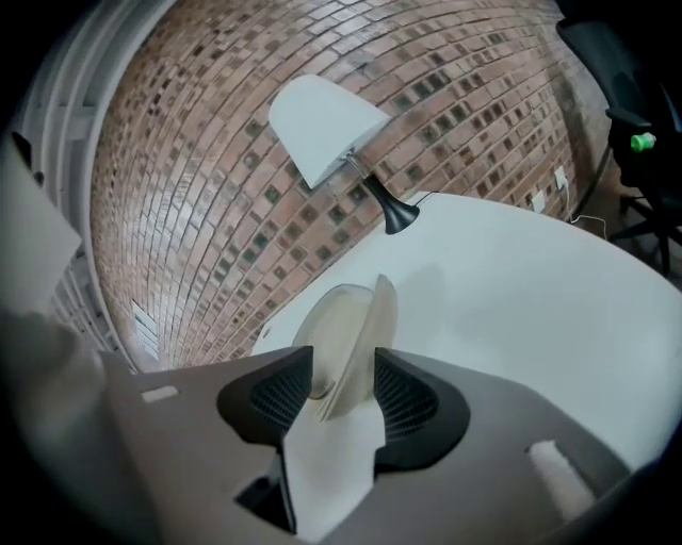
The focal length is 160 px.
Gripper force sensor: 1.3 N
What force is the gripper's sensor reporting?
The gripper force sensor reads 1.3 N.
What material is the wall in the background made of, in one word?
Brick
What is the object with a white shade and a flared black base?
A table lamp
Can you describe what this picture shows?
A gripper's two dark fingers are around a pale, thin-edged object above a white table, with a lamp, a brick wall and a black office chair beyond.
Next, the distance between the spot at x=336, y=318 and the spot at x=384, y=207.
26.6 cm
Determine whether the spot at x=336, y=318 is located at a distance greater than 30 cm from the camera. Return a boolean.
False
